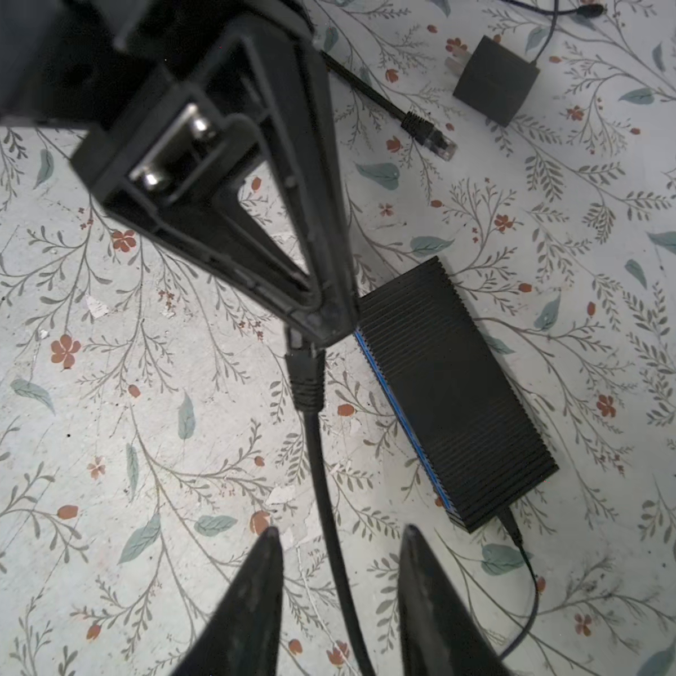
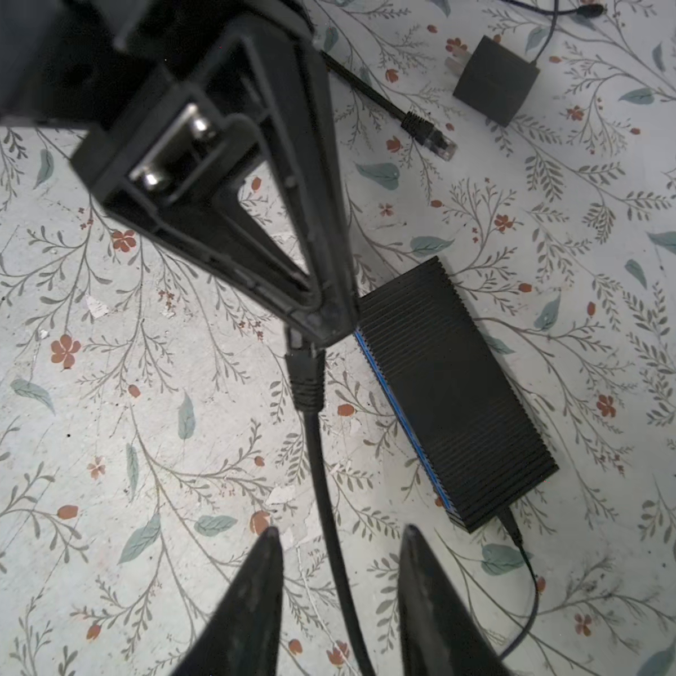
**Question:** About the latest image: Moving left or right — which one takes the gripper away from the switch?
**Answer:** left

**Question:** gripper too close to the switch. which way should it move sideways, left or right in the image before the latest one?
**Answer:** left

